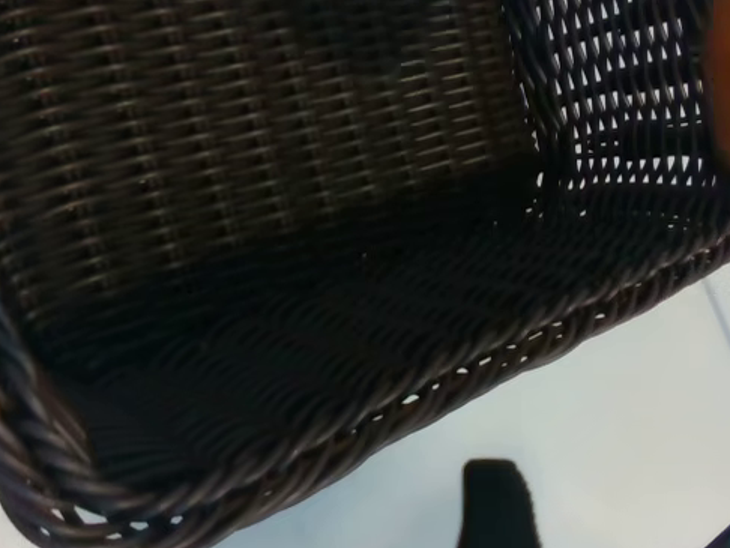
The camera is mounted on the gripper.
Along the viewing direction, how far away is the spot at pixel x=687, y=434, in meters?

0.427

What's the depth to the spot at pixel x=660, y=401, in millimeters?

410

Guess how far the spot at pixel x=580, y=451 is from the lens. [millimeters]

370

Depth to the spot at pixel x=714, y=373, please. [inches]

17.3

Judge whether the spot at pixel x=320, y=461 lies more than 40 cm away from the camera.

no

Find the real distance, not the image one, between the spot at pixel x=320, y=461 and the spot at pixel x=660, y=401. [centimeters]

29.7

